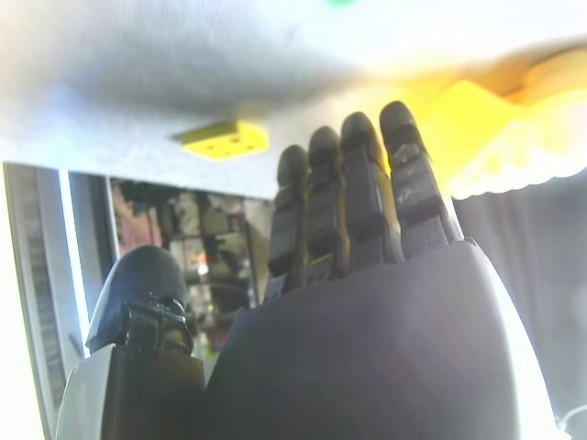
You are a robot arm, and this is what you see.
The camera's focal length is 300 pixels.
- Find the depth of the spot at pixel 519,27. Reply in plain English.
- The spot at pixel 519,27 sits 13.1 cm from the camera.
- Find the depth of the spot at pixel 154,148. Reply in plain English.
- The spot at pixel 154,148 sits 19.8 cm from the camera.
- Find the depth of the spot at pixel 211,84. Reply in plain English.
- The spot at pixel 211,84 sits 13.6 cm from the camera.
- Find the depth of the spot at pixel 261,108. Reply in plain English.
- The spot at pixel 261,108 sits 16.9 cm from the camera.
